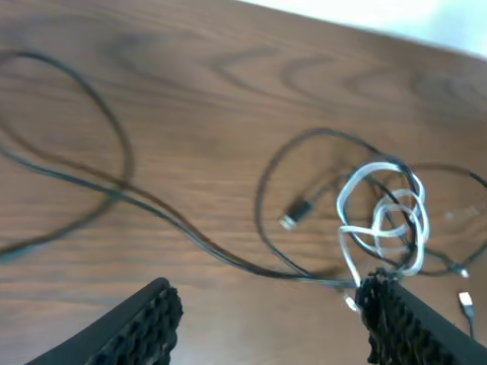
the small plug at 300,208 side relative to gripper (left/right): right
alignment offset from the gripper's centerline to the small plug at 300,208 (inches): right: 1.1, down: 5.0
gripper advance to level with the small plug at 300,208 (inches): 10.6
